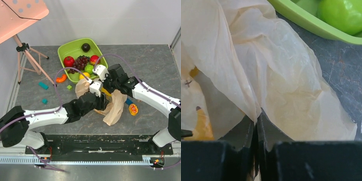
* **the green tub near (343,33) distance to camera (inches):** 8.5
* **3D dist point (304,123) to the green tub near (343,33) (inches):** 4.7
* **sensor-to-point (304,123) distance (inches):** 8.1
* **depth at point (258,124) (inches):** 4.0
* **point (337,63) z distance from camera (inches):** 12.0
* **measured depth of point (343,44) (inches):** 12.0
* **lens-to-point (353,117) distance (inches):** 12.6
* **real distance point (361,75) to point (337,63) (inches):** 2.1
